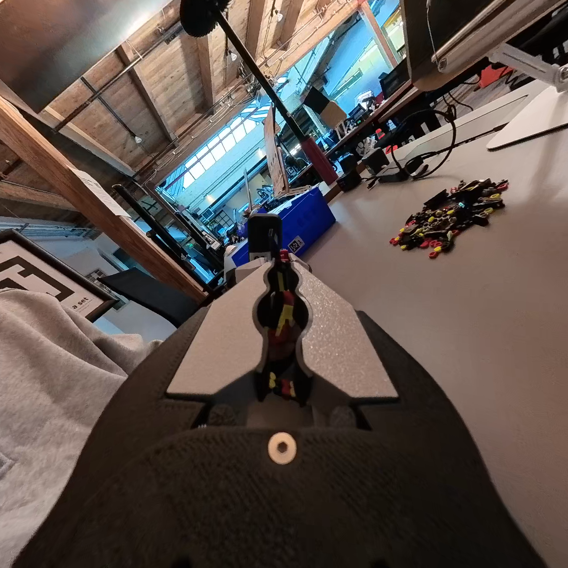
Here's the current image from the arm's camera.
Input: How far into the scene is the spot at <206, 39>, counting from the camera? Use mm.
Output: 3666 millimetres
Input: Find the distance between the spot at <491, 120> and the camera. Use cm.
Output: 44.1 centimetres
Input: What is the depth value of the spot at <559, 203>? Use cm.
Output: 20.6 centimetres
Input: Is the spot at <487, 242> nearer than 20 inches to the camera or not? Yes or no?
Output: Yes
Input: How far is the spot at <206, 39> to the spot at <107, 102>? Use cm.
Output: 178.4 centimetres
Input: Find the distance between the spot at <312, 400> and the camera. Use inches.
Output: 3.0 inches
